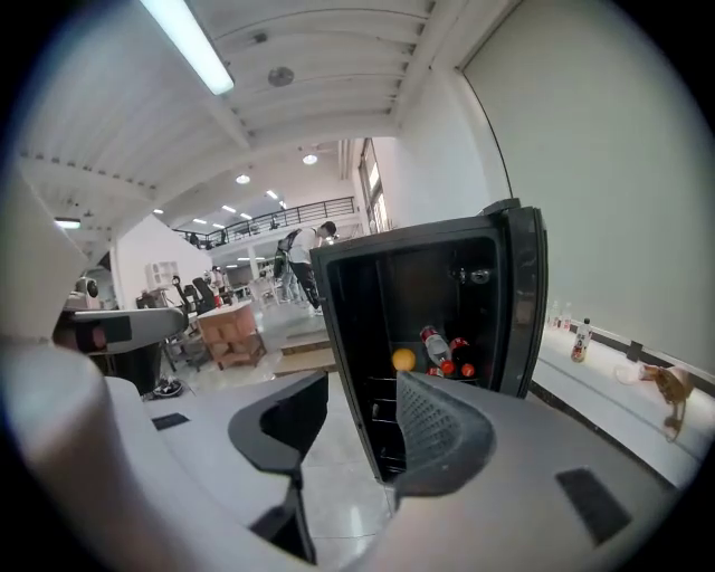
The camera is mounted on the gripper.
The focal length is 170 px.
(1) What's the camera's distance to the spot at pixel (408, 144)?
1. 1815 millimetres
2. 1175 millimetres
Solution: 1
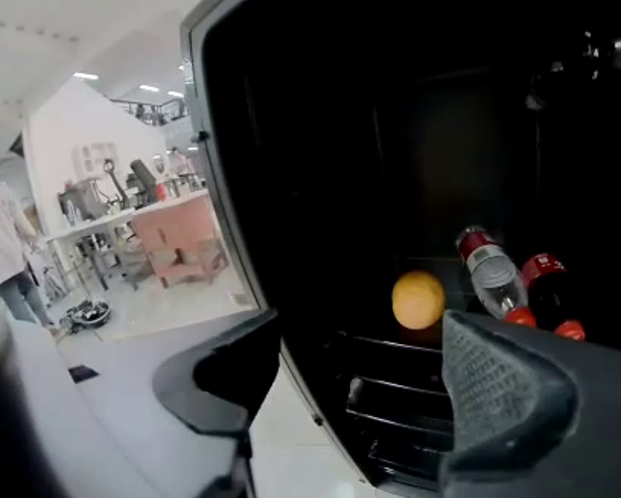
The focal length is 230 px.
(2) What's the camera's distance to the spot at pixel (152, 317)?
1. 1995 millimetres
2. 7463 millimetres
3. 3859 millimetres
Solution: 1
